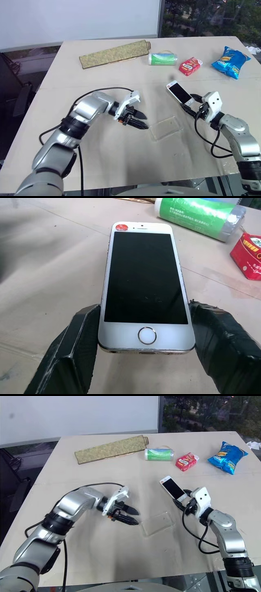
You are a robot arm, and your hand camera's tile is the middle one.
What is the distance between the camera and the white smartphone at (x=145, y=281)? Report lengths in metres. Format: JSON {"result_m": 0.112}
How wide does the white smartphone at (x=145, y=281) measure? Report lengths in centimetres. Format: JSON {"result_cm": 5.5}
